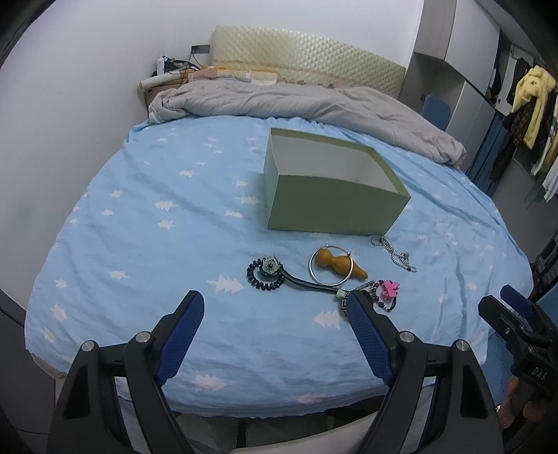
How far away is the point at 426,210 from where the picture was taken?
49.5 centimetres

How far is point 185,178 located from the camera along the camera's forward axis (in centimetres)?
42.5

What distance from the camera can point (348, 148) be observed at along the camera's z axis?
17.01 inches

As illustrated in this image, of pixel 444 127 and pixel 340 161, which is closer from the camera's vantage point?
pixel 340 161

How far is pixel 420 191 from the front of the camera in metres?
0.544

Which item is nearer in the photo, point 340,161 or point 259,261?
point 259,261

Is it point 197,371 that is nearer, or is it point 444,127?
point 197,371

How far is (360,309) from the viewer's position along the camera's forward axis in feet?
0.315

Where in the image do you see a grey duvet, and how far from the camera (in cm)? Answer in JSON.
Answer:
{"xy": [279, 102], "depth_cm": 71.7}

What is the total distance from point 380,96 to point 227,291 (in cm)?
149.8

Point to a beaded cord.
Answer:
(390, 289)

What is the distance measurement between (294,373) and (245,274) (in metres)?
0.148

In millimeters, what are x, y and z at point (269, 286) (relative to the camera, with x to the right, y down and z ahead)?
(-7, 71, 285)

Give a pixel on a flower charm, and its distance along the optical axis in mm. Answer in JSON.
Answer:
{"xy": [270, 266], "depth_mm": 297}

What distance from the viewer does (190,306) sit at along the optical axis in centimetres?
9.9

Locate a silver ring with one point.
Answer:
(315, 270)

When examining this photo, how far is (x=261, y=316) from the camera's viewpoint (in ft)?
0.839

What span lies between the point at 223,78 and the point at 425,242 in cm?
149.9

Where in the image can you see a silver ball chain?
[397, 256]

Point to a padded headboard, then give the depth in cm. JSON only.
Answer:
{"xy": [310, 62], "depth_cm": 136.4}

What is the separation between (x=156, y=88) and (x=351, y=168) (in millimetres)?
1549

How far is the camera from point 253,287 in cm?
28.3

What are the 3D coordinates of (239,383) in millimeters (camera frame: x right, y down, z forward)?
(-40, 173, 204)
